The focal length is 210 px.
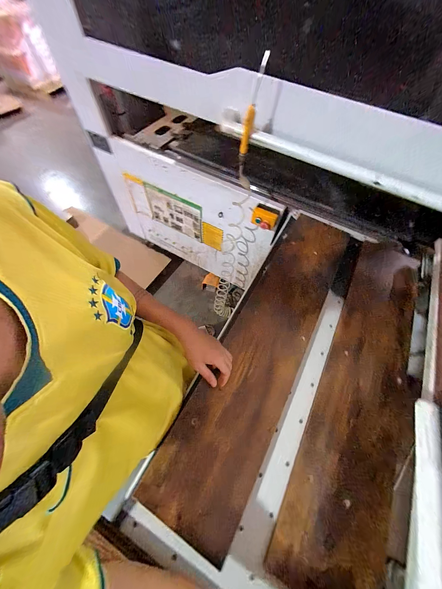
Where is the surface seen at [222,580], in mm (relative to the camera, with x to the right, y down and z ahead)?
(2, 543, 390)

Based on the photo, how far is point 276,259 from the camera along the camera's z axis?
73.8 centimetres

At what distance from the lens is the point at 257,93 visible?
23.94 inches

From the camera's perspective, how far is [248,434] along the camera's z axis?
1.598ft

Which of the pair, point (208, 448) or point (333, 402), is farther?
point (333, 402)

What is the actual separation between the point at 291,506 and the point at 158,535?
0.931ft

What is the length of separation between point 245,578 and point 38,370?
22.19 inches

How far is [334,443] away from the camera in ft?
1.614

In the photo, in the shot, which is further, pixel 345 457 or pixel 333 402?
pixel 333 402

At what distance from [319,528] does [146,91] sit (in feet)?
4.262

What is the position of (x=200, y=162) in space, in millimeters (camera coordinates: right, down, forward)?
(-98, -637, 991)

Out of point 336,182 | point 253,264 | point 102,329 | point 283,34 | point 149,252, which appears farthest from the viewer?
point 149,252

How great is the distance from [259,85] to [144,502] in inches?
42.11

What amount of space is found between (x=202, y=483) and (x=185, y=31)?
41.02 inches

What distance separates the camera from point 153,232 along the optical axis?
4.997ft

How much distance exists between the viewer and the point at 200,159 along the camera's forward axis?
3.250 feet

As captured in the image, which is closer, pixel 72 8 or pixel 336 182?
pixel 72 8

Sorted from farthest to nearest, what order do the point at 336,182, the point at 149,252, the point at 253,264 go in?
1. the point at 149,252
2. the point at 253,264
3. the point at 336,182

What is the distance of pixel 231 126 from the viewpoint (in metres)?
0.635

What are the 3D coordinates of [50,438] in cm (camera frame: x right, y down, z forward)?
(-16.0, 13.5, 19.3)

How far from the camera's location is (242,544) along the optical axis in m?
0.416

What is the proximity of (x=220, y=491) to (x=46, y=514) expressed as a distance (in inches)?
13.36

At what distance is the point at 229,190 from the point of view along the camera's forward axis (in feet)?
3.108
